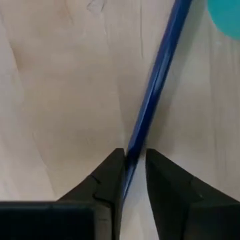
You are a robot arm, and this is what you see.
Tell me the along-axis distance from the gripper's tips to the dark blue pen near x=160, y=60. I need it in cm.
0.6 centimetres
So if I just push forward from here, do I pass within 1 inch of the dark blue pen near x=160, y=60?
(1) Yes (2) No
2
